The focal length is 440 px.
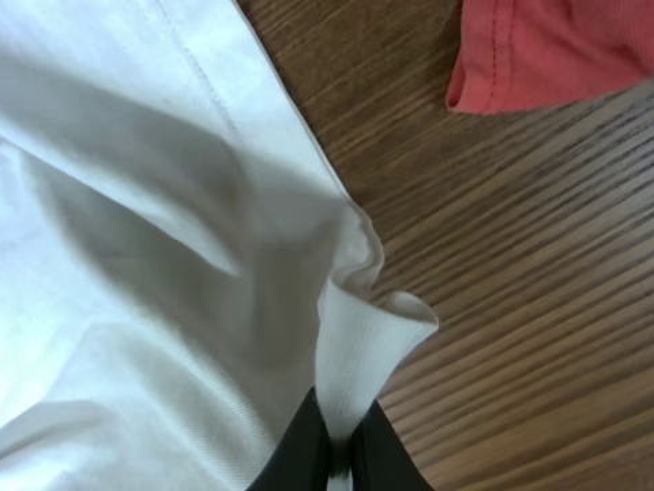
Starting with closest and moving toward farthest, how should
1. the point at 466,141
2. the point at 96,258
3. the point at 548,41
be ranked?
1. the point at 548,41
2. the point at 466,141
3. the point at 96,258

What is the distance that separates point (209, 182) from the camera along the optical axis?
151mm

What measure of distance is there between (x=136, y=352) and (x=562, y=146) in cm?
17.2

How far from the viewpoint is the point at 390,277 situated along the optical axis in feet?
0.535

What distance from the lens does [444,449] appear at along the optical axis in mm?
197

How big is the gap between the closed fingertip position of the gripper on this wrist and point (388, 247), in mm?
74

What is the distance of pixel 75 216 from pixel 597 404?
0.218m

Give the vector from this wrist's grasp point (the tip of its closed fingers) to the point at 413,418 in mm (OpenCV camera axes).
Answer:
(34, 41, 96)

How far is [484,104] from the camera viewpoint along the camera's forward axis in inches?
4.95

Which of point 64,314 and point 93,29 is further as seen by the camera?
point 64,314

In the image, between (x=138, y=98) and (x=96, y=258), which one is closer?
(x=138, y=98)

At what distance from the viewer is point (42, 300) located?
175 mm

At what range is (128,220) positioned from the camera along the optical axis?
0.158m

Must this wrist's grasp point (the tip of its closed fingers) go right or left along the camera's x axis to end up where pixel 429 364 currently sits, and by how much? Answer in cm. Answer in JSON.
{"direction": "right", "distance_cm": 3.8}

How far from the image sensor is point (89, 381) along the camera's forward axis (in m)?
0.188

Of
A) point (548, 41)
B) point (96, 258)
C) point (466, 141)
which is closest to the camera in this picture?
point (548, 41)

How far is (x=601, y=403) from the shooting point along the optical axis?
0.591ft

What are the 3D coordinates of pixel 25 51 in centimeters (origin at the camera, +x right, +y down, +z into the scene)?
(-9.2, -5.9, 13.8)

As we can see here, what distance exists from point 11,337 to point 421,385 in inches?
6.64

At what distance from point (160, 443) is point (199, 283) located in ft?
0.283

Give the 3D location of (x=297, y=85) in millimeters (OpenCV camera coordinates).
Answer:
(-9, -50, 138)

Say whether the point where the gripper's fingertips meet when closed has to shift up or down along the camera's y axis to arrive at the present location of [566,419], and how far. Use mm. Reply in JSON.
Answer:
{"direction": "down", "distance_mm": 41}

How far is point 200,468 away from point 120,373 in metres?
0.060

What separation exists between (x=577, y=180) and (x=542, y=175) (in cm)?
1.2

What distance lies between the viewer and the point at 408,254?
0.521 ft

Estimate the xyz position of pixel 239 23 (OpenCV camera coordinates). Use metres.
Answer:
(-0.026, -0.065, 0.131)
